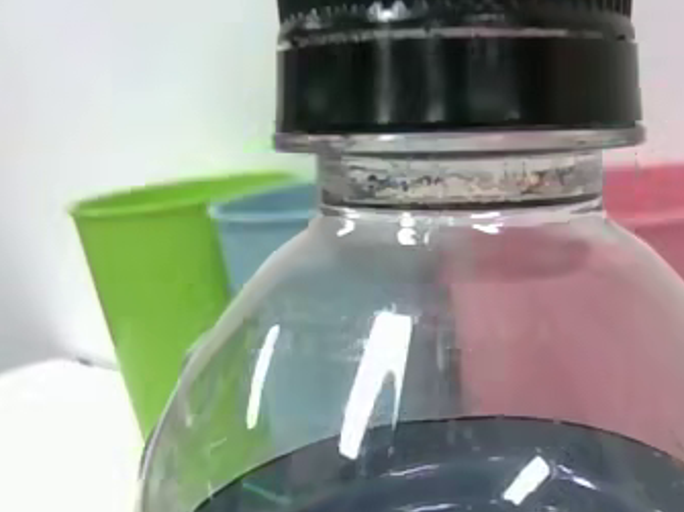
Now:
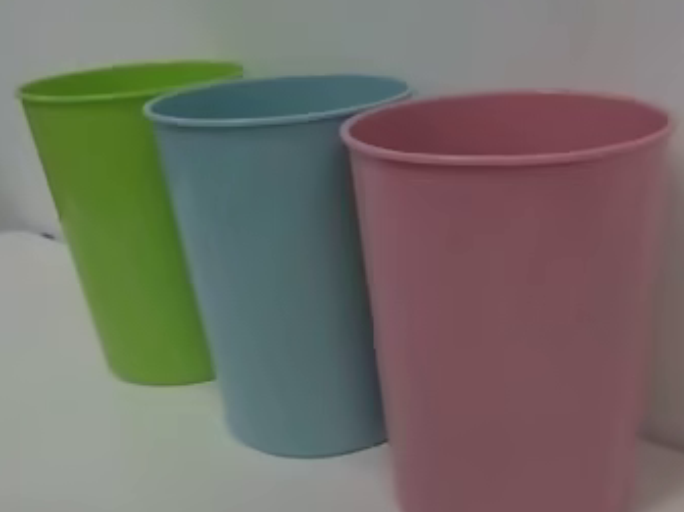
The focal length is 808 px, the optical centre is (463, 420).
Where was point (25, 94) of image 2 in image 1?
[77, 210]
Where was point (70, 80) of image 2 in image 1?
[118, 197]
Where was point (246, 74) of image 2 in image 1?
[296, 180]
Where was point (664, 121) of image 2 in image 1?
out of view
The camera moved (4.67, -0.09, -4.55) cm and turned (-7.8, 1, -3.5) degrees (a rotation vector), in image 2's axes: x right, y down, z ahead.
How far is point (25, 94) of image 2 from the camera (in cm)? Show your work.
In image 1: (77, 210)
Lens distortion: too large to triangulate
Depth ≈ 55.3 cm
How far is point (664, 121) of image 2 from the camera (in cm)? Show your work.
In image 1: out of view, so can't triangulate
Depth ≈ 39.3 cm
